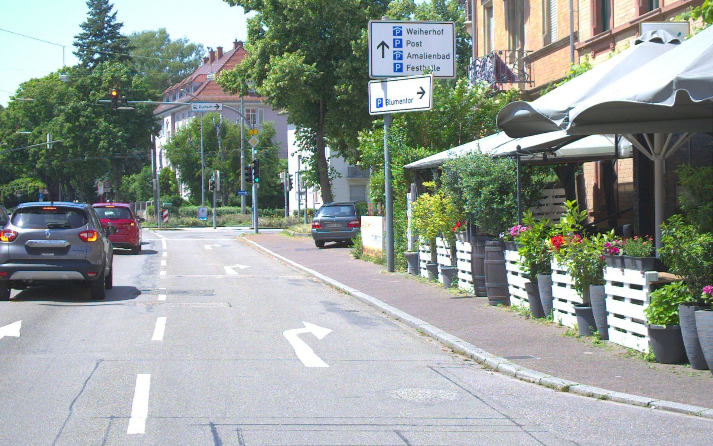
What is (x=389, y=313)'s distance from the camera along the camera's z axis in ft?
61.4

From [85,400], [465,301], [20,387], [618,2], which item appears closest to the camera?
[85,400]

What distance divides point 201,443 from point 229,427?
540 mm

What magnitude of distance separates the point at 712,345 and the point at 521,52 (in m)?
21.6

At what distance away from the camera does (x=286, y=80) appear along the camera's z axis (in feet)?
162

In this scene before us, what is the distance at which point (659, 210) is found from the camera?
20.2 metres

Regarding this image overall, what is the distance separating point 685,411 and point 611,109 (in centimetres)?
541

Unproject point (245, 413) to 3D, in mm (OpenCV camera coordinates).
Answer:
(-791, 1406, 9269)

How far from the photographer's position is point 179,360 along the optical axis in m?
12.7

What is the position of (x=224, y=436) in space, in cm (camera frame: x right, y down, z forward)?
(-84, 142, 832)

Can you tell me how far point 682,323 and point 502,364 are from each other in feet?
5.86

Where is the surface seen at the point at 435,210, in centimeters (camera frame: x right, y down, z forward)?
(150, -14, 2363)

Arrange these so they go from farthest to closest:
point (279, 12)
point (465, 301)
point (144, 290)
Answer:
point (279, 12), point (144, 290), point (465, 301)

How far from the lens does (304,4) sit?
50.3m

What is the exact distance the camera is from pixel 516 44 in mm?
32747

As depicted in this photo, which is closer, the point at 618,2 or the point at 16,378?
the point at 16,378

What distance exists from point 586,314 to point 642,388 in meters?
4.06

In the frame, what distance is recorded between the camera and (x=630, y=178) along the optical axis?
24160 mm

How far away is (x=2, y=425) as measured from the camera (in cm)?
879

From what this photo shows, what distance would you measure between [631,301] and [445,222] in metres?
8.16

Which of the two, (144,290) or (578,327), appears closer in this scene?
(578,327)

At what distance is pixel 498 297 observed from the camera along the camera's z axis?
64.7ft

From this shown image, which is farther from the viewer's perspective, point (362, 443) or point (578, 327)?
point (578, 327)
